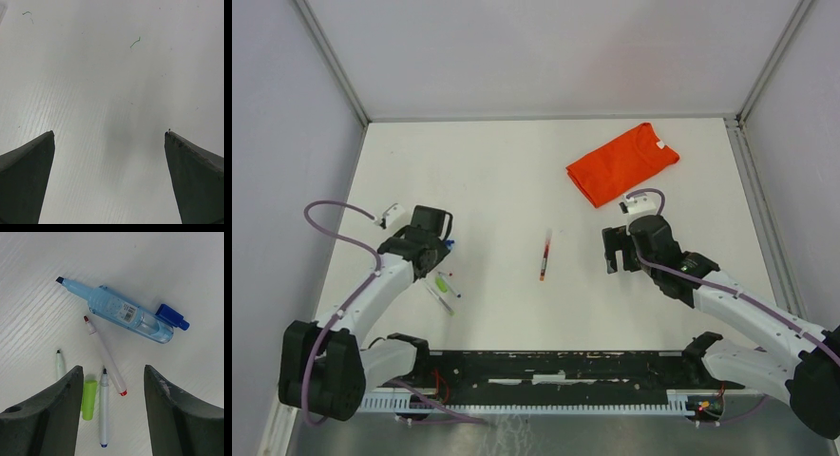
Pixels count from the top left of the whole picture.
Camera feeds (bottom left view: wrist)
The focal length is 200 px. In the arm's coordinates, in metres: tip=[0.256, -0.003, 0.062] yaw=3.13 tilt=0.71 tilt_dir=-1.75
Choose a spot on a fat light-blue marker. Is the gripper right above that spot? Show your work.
Fat light-blue marker: pixel (120, 311)
Spot straight below the gripper: (107, 355)
Gap right in the picture ≈ 0.012 m
Gap up in the picture ≈ 0.042 m
Picture right, in the arm's axes = (cos(yaw), sin(yaw)) = (cos(3.13), sin(3.13)) = (-1.000, 0.012)
Picture up, in the arm's axes = (-sin(yaw), cos(yaw)) = (-0.012, -1.000)
Move = gap right × picture right + gap up × picture up = 0.012 × (-1.000, 0.012) + 0.042 × (-0.012, -1.000) = (-0.013, -0.042) m
Goal = tip + move = (0.256, -0.003) + (-0.013, -0.042) = (0.243, -0.045) m
Distance to move = √((-0.013)² + (-0.042)²) = 0.044 m
Lined up (within 0.02 m)? 0.044 ≥ 0.02, so no
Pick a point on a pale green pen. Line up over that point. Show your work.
Pale green pen: pixel (60, 365)
Spot straight below the gripper: (107, 355)
Gap right in the picture ≈ -0.045 m
Gap up in the picture ≈ -0.008 m
Picture right, in the arm's axes = (cos(yaw), sin(yaw)) = (cos(3.13), sin(3.13)) = (-1.000, 0.012)
Picture up, in the arm's axes = (-sin(yaw), cos(yaw)) = (-0.012, -1.000)
Move = gap right × picture right + gap up × picture up = -0.045 × (-1.000, 0.012) + (-0.008) × (-0.012, -1.000) = (0.045, 0.007) m
Goal = tip + move = (0.256, -0.003) + (0.045, 0.007) = (0.301, 0.004) m
Distance to move = √(0.045² + 0.007²) = 0.046 m
Lined up to begin with (within 0.02 m)? 0.046 ≥ 0.02, so no
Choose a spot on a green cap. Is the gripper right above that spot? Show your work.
Green cap: pixel (88, 393)
Spot straight below the gripper: (107, 355)
Gap right in the picture ≈ -0.020 m
Gap up in the picture ≈ -0.036 m
Picture right, in the arm's axes = (cos(yaw), sin(yaw)) = (cos(3.13), sin(3.13)) = (-1.000, 0.012)
Picture up, in the arm's axes = (-sin(yaw), cos(yaw)) = (-0.012, -1.000)
Move = gap right × picture right + gap up × picture up = -0.020 × (-1.000, 0.012) + (-0.036) × (-0.012, -1.000) = (0.020, 0.036) m
Goal = tip + move = (0.256, -0.003) + (0.020, 0.036) = (0.276, 0.033) m
Distance to move = √(0.020² + 0.036²) = 0.041 m
Lined up (within 0.02 m)? 0.041 ≥ 0.02, so no
